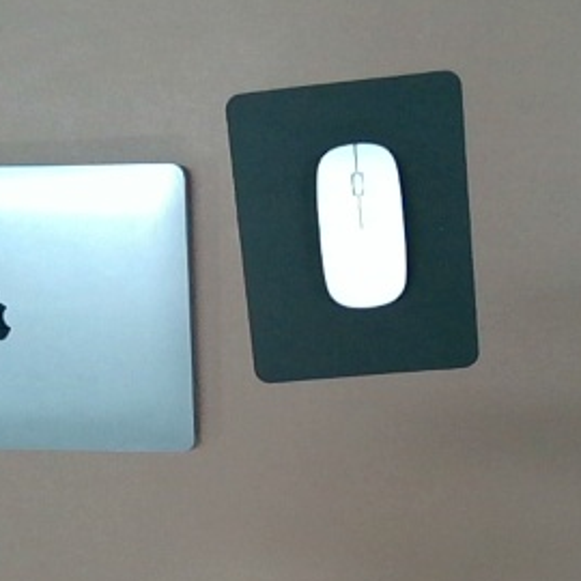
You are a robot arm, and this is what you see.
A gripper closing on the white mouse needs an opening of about 5.8 centimetres.
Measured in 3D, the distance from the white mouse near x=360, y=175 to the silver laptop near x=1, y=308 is 28.3 centimetres.
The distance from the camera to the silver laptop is 62.0 centimetres.
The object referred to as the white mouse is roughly 11.1 centimetres long.
